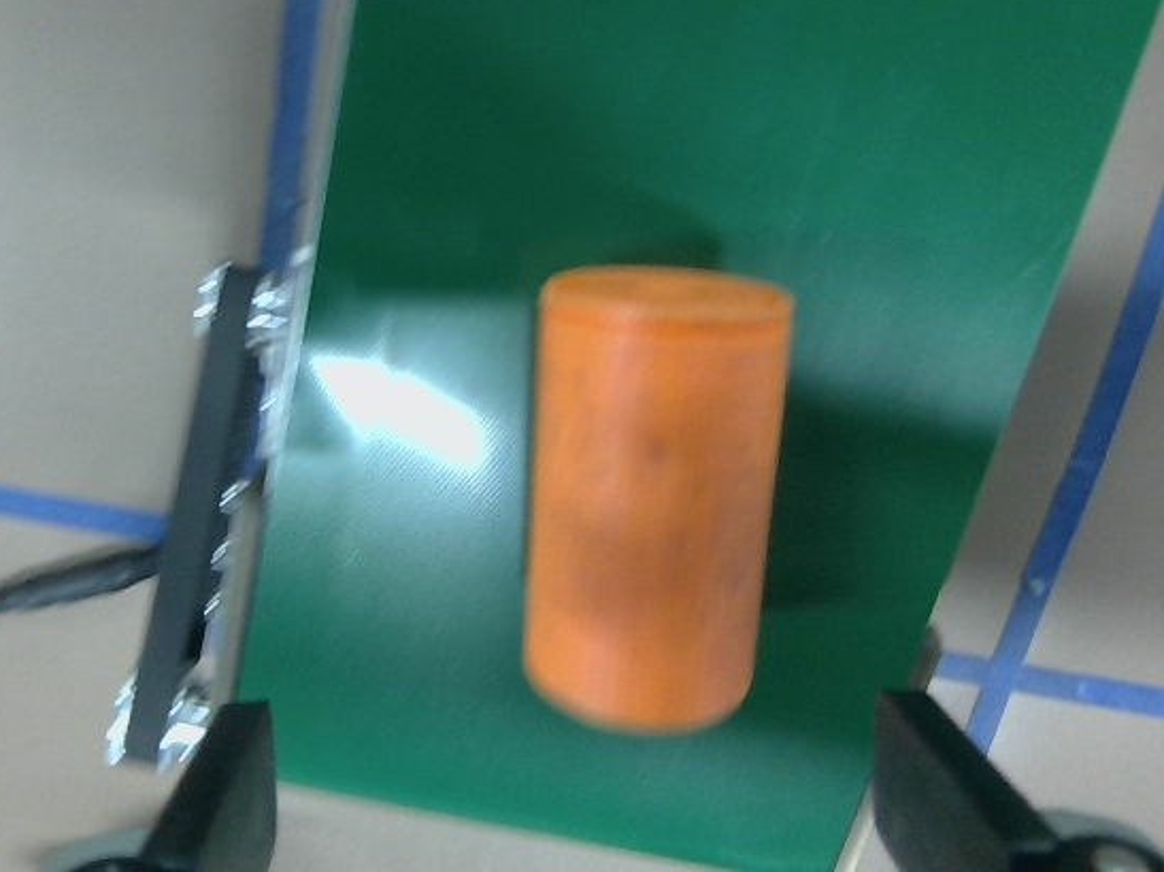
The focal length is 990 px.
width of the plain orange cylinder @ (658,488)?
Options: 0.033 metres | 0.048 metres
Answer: 0.048 metres
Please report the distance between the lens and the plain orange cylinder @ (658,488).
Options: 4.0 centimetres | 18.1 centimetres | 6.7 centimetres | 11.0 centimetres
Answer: 18.1 centimetres
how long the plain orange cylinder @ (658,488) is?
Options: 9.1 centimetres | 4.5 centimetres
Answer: 9.1 centimetres
